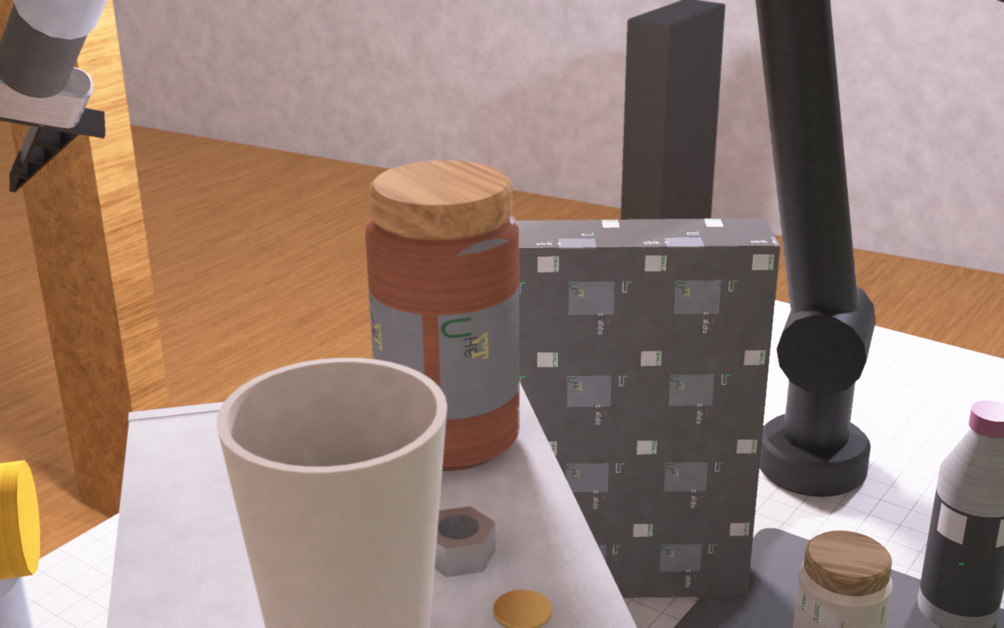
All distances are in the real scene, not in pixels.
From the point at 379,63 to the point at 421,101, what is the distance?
0.668 ft

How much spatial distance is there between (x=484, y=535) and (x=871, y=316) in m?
0.665

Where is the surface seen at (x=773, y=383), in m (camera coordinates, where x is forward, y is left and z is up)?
(1.264, -0.276, -0.071)

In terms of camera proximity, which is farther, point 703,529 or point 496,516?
point 703,529

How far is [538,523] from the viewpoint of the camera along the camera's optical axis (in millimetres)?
509

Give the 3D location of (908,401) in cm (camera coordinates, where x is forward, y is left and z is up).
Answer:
(122.8, -40.2, -8.6)

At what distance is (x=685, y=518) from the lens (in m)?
0.921

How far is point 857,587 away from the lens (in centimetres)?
79.6

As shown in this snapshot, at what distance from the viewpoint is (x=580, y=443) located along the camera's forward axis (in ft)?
2.929

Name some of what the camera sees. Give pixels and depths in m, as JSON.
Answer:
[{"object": "nut", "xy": [463, 542], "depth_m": 0.475}, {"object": "box", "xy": [654, 387], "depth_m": 0.873}]

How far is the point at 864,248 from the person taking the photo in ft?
12.290

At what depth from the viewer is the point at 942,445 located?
1.153 m

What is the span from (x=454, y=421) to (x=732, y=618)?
0.481 metres

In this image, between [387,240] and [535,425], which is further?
[535,425]

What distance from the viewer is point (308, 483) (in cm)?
34.9

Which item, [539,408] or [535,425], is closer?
[535,425]

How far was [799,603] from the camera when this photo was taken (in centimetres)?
83.1

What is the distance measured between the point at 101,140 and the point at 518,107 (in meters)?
2.178
